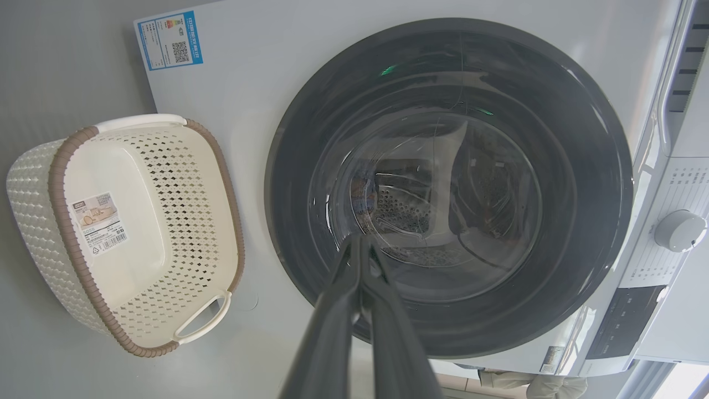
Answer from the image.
please estimate depth for the spot at pixel (108, 342)
A rough figure will do. -> 38 cm
I'd like to know the distance between the spot at pixel (73, 385) and the spot at pixel (75, 15). A rough figure will do. -> 50 cm
How far back from the lens is the spot at pixel (73, 385)? A rough figure will do. -> 33 cm
